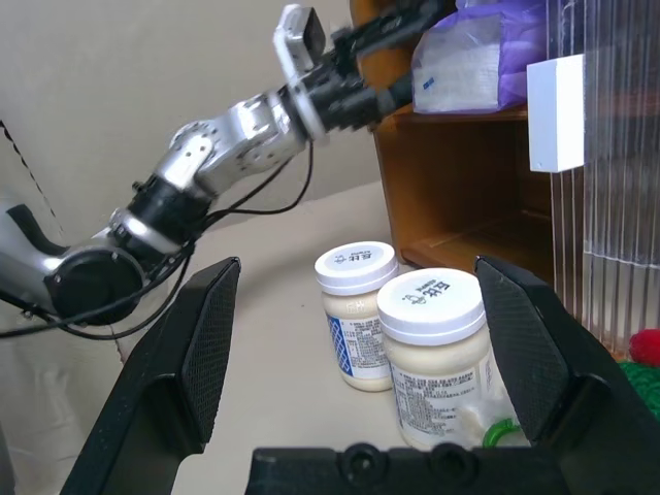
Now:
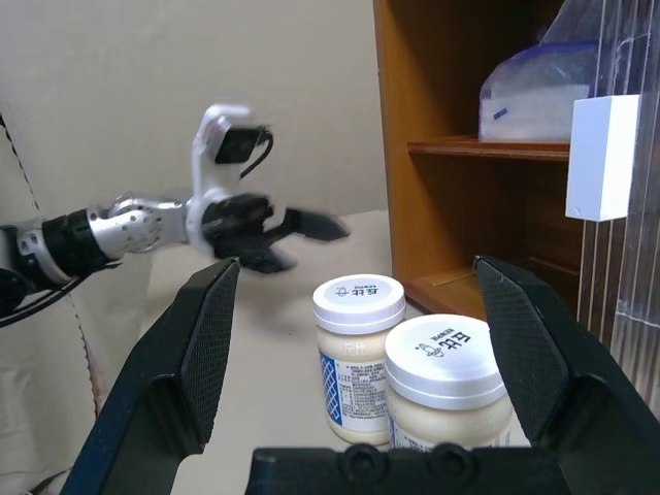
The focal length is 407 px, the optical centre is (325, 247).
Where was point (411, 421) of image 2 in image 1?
[404, 359]
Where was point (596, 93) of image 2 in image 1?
[548, 55]
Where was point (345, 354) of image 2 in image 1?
[348, 313]
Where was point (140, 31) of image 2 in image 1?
[128, 30]
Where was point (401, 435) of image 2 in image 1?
[397, 372]
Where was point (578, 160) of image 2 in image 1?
[534, 120]
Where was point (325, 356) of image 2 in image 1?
[331, 317]
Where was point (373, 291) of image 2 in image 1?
[368, 256]
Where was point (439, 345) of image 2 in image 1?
[423, 294]
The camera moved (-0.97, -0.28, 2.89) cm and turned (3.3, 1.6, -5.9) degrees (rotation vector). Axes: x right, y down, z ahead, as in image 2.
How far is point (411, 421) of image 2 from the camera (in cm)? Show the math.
In image 1: (404, 359)
Lens distortion: small
With the camera's turn undone = (404, 359) rotated by (-3.3, -1.6, 5.9) degrees = (380, 391)
Shift in x = 380 - 411 = -31 px
Pixels from centre = 380 - 325 = 55 px
Depth = (focal length * move right - pixels from centre * move ahead) / shift = (407 * (-0.97) - 55 * 2.89) / (-31) = (-394.79 - 158.95) / (-31) = -553.74 / (-31) = 17.9 cm
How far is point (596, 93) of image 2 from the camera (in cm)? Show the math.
In image 1: (548, 55)
Lens distortion: small
With the camera's turn undone = (548, 55) rotated by (-3.3, -1.6, 5.9) degrees = (545, 108)
Shift in x = 545 - 596 = -51 px
Pixels from centre = 545 - 325 = 220 px
Depth = (focal length * move right - pixels from centre * move ahead) / shift = (407 * (-0.97) - 220 * 2.89) / (-51) = (-394.79 - 635.8) / (-51) = -1030.59 / (-51) = 20.2 cm
